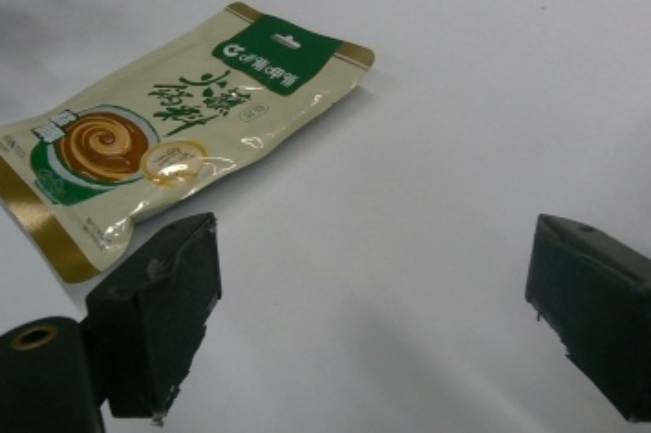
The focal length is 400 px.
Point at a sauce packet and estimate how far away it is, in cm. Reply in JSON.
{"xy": [161, 132], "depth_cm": 19.3}
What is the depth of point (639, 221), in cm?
18.1
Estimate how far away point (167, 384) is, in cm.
6.9
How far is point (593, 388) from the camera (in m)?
0.142
